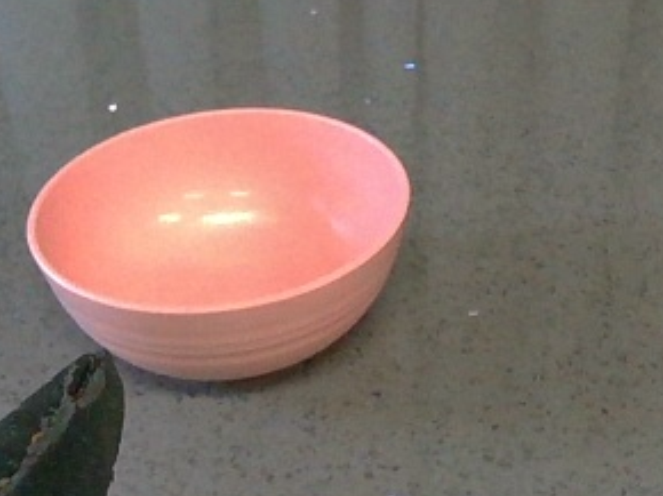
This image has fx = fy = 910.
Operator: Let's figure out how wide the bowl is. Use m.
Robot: Approx. 0.128 metres
